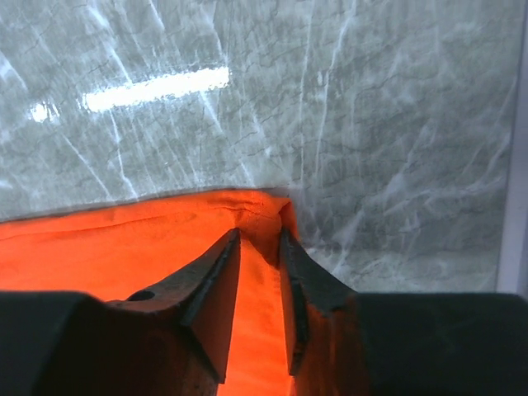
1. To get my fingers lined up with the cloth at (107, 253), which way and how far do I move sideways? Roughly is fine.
8cm to the left
